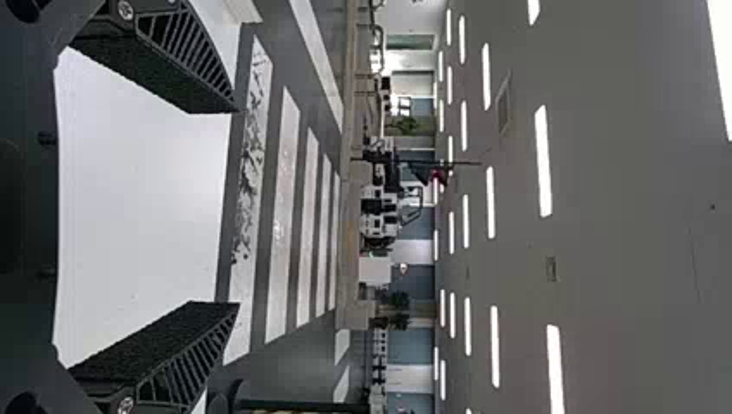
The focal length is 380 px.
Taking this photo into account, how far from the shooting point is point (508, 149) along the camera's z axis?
222.71 inches

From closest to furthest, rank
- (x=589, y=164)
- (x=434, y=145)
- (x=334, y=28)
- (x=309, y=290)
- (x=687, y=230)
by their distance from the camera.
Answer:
(x=687, y=230) < (x=589, y=164) < (x=309, y=290) < (x=334, y=28) < (x=434, y=145)

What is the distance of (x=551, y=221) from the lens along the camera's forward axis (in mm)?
3990

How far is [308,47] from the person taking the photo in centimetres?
429.1

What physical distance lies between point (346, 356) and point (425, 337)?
281.51 inches

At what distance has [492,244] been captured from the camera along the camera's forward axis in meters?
6.462

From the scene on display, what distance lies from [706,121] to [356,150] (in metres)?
5.696

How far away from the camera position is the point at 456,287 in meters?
10.007

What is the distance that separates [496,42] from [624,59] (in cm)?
416.2

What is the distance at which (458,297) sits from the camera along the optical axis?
9767 millimetres

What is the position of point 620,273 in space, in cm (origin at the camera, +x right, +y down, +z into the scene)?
(182.4, 50.0, 272.8)

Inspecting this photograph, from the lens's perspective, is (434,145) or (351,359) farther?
(434,145)

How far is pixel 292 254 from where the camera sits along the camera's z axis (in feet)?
12.335

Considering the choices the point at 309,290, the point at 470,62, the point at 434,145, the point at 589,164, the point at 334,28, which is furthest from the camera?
the point at 434,145

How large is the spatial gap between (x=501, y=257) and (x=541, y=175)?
2.023 metres

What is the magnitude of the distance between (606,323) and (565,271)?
79.8 centimetres

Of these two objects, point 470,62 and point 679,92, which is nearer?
point 679,92

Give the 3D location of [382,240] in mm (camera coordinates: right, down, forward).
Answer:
(300, 1009, 10754)

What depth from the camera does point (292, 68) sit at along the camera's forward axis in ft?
12.050

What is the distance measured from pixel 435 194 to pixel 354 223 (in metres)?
6.544

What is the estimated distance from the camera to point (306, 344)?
14.289 ft

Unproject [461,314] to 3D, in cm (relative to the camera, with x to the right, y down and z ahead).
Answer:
(220.4, 268.9, 918.4)
